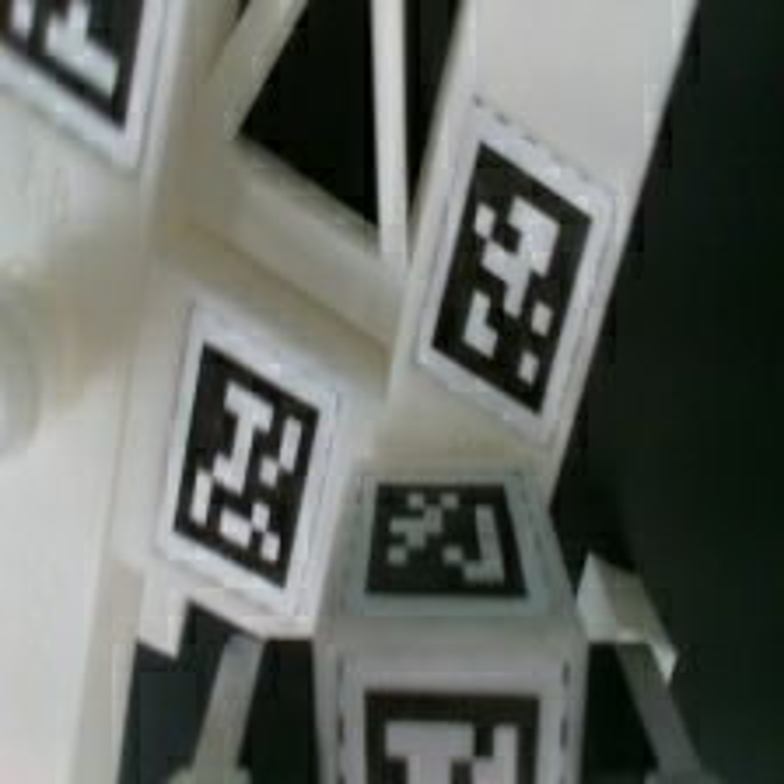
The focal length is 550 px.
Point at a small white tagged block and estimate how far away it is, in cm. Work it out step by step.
Pixel: (250, 442)
Opposite edges: (170, 451), (325, 477)
Apparent size = sqrt((325 - 170)^2 + (477 - 451)^2) = 157 px
Real size ≈ 2.5 cm
Distance = focal length * real size / apparent size = 550 * 2.5 / 157 = 8.8 cm
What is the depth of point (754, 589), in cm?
21.2
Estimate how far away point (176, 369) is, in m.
0.088
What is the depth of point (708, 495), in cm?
20.5
